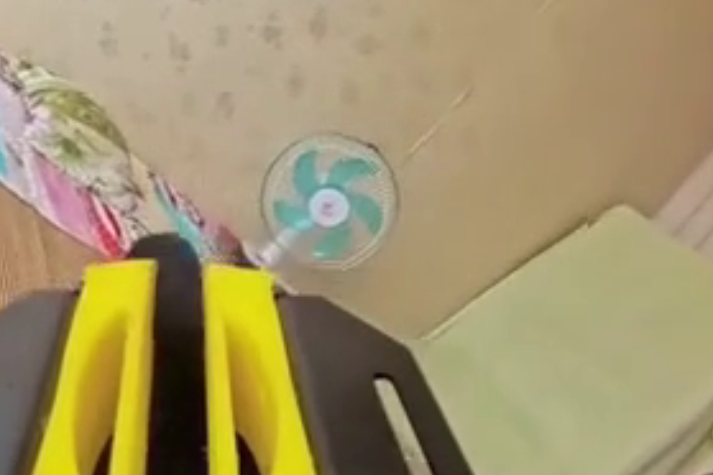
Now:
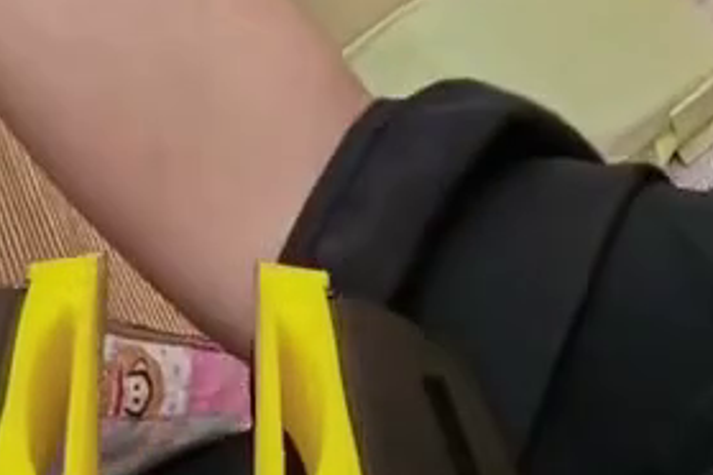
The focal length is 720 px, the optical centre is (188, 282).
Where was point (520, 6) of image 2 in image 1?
[571, 307]
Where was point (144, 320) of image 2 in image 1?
out of view
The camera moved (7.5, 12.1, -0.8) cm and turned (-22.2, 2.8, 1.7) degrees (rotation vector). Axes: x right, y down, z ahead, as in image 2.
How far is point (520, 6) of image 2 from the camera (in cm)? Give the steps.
Same point in image 1: (571, 307)
Lens distortion: too large to triangulate
Estimated depth ≈ 244.3 cm
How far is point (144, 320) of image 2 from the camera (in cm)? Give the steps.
Same point in image 1: out of view, so can't triangulate
Estimated depth ≈ 57.3 cm
